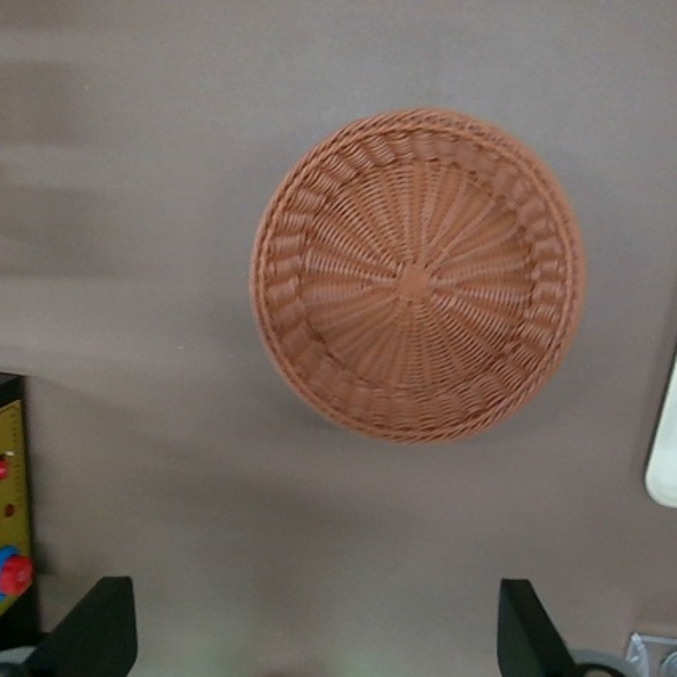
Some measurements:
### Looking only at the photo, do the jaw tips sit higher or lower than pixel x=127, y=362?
Lower

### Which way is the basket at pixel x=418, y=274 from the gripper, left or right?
Right

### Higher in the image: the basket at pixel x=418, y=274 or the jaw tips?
The basket at pixel x=418, y=274

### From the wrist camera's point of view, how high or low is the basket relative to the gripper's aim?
9.0 centimeters up

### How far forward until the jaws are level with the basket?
43.6 centimeters

